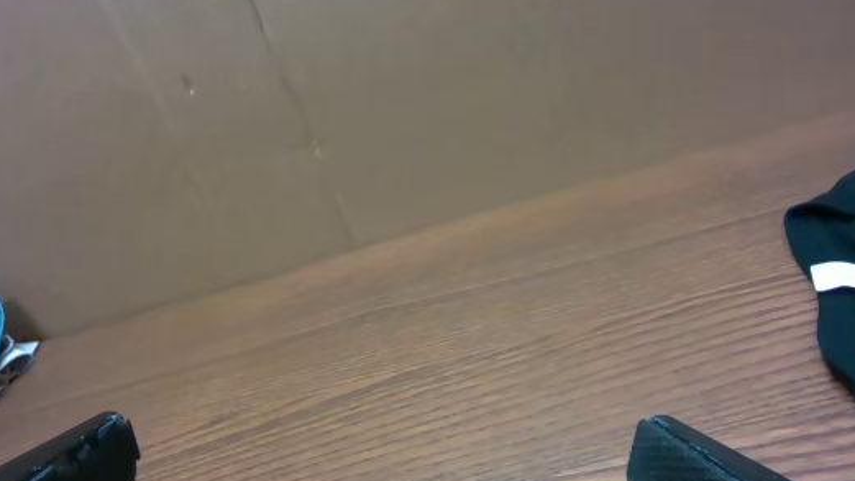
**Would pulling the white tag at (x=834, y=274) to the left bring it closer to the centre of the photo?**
Yes

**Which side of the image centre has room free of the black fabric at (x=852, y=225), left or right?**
Left

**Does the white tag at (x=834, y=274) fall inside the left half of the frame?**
No

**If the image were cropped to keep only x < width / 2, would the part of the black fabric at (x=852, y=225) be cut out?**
Yes

